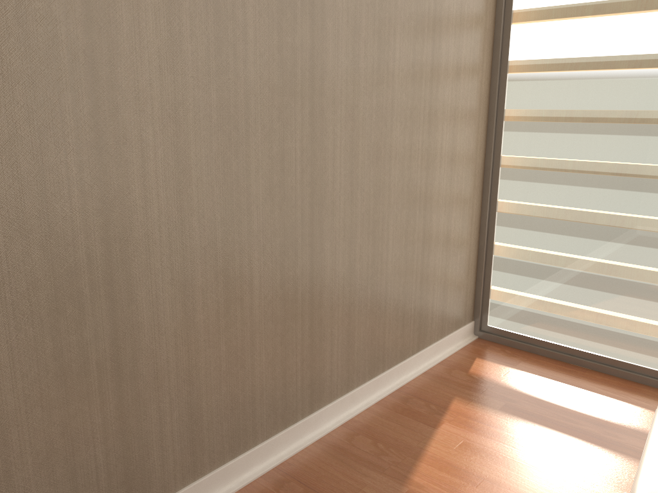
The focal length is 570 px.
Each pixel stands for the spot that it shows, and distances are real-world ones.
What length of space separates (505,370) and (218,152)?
242 cm

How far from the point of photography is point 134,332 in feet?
6.57

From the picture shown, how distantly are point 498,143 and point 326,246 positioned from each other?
1.72 m

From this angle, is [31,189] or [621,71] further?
[621,71]

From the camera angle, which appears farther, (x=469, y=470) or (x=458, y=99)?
(x=458, y=99)

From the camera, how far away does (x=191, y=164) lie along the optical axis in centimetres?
207

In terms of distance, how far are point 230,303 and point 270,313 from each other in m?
0.25

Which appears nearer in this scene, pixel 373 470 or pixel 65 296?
pixel 65 296

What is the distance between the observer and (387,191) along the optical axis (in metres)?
3.05

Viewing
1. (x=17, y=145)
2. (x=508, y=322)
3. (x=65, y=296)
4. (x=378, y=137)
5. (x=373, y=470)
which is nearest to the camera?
(x=17, y=145)

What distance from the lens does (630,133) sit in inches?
130

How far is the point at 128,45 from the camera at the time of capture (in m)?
1.82

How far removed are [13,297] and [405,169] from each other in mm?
2079

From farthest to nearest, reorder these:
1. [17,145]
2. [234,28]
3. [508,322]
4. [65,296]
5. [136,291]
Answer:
[508,322] → [234,28] → [136,291] → [65,296] → [17,145]

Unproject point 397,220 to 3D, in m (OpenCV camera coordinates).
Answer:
(0.38, -0.14, 3.17)

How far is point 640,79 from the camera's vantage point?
3216mm

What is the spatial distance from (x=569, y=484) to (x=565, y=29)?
256cm

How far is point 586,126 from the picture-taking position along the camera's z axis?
3446 mm

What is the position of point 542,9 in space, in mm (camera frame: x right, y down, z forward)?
(1306, -1456, 3494)

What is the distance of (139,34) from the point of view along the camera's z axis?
1.84 metres

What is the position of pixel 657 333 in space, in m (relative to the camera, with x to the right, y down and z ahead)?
(1.95, 0.52, 3.38)

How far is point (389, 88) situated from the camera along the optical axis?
2.92m

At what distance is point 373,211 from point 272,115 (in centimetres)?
87
